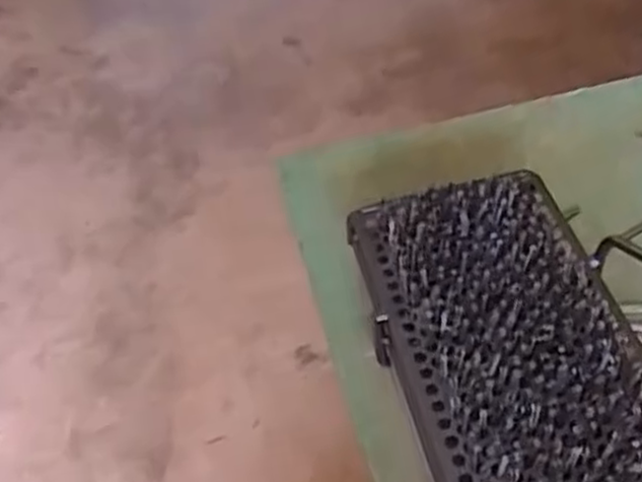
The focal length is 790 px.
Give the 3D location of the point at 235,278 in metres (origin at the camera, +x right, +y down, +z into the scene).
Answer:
(-0.148, 0.066, 1.436)

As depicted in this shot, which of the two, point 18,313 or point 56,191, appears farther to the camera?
point 56,191

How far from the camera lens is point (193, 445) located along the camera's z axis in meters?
1.246

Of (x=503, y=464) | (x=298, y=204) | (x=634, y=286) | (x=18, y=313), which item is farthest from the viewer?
(x=18, y=313)

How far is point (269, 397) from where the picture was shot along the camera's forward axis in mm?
1284

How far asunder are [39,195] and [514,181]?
1344 mm

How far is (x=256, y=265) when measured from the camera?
57.20 inches

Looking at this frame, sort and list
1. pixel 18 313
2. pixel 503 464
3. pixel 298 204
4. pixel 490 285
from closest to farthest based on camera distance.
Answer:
pixel 503 464, pixel 490 285, pixel 298 204, pixel 18 313

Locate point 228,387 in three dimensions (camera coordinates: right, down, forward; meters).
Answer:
(-0.144, 0.233, 1.302)

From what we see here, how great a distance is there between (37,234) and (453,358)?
4.571 feet

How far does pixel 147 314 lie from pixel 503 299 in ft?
3.517

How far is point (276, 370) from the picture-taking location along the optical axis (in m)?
1.317

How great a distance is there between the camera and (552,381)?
0.447 m

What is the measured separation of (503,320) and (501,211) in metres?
0.091

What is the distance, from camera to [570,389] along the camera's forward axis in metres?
0.442

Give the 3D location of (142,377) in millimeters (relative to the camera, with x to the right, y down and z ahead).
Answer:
(-288, 223, 1346)

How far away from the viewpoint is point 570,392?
441 mm

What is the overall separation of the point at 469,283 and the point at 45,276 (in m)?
1.179

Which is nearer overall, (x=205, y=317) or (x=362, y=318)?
(x=362, y=318)

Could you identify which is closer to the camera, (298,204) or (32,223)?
(298,204)

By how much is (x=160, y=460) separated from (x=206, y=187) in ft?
1.772

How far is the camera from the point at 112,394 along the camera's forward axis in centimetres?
132.8

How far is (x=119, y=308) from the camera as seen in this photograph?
1495mm
